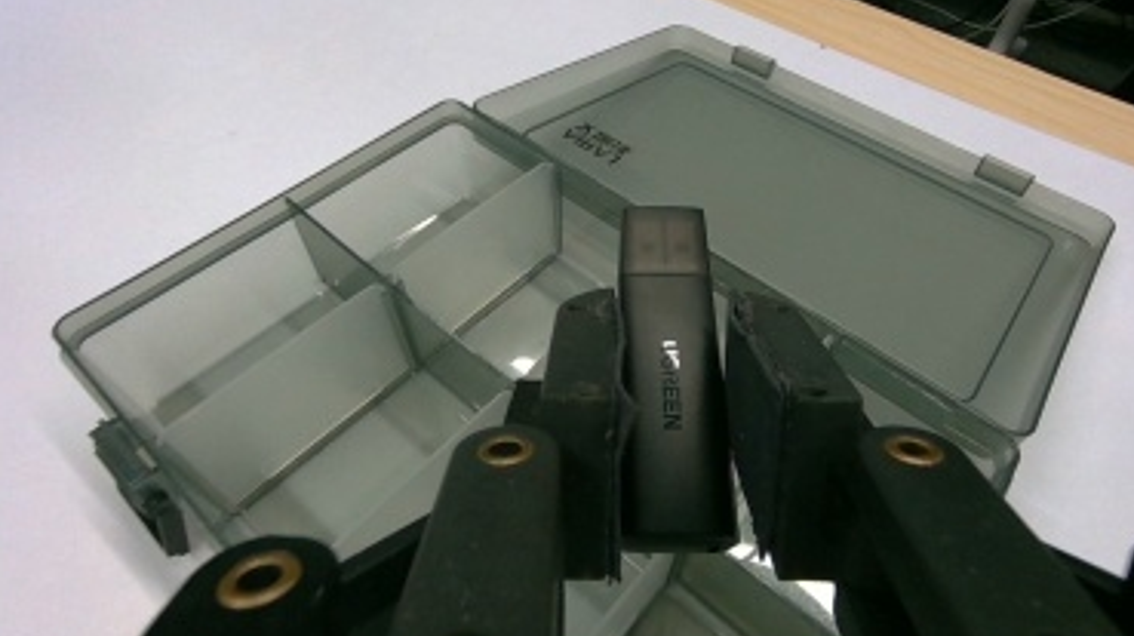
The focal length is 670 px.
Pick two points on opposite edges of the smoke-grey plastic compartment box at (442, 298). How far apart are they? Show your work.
Physical size ~ 32.7 cm
Edge pixels: (60, 338), (1111, 229)
Apparent size = sqrt((1111 - 60)**2 + (338 - 229)**2) = 1057 px
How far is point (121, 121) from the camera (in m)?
0.274
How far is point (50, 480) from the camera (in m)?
0.179
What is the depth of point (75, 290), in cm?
21.9
